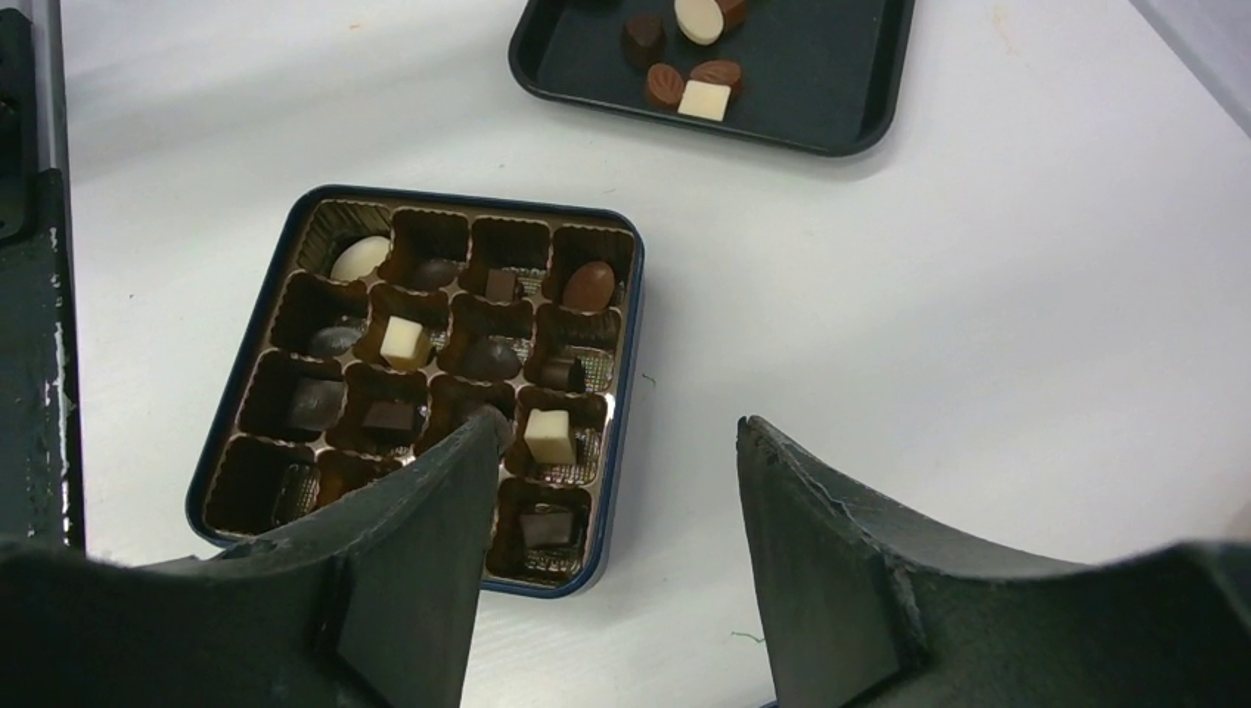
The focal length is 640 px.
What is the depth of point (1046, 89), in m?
0.400
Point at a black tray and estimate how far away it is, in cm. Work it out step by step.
Location: (815, 47)
Opposite edges: (515, 78), (899, 78)
Size in pixels = 899 - 515 = 384 px
Actual size ≈ 23.4 cm
Depth = focal length × actual size / size in pixels = 640 × 23.4 / 384 = 39.0 cm
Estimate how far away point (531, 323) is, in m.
0.330
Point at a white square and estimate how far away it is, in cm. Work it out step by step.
Location: (406, 339)
Opposite edges: (399, 370), (413, 321)
Size in pixels = √((413 - 399)² + (370 - 321)²) = 51 px
Actual size ≈ 2.5 cm
Depth = focal length × actual size / size in pixels = 640 × 2.5 / 51 = 31.4 cm
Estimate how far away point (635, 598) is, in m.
0.308
